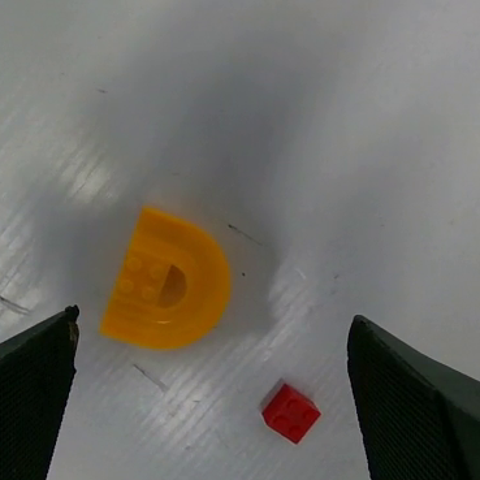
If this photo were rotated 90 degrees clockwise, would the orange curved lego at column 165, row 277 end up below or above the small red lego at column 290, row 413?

above

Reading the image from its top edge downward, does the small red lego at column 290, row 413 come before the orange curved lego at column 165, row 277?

no

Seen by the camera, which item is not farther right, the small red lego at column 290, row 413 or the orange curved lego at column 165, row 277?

the orange curved lego

